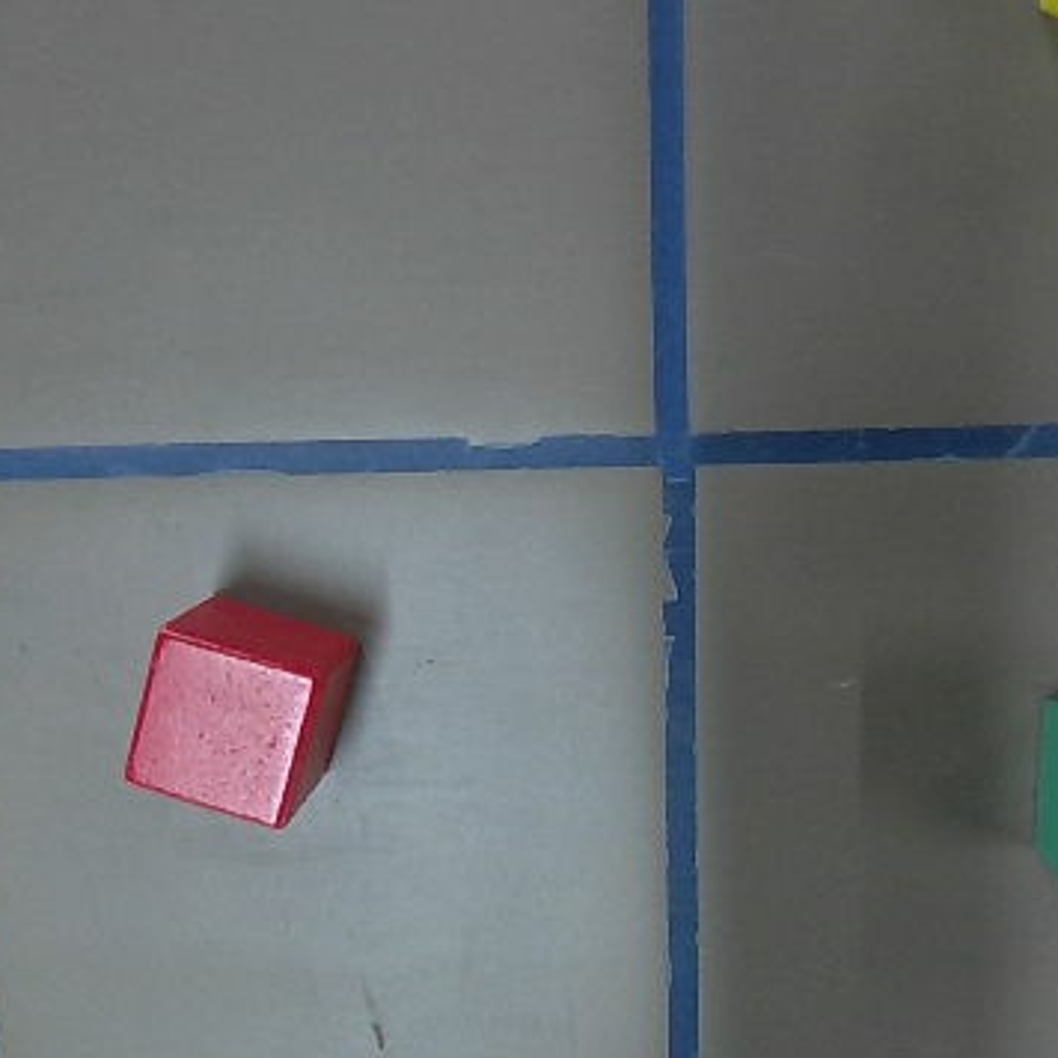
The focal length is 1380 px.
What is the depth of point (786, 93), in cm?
39.2
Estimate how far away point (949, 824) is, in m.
0.439
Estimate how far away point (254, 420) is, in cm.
42.0
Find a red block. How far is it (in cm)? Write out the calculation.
Pixel: (245, 690)
Endpoints: (211, 805), (268, 614)
Apparent size = √((268 − 211)² + (805 − 614)²) = 199 px
Actual size ≈ 6.1 cm
Depth = focal length × actual size / apparent size = 1380 × 6.1 / 199 = 42.3 cm
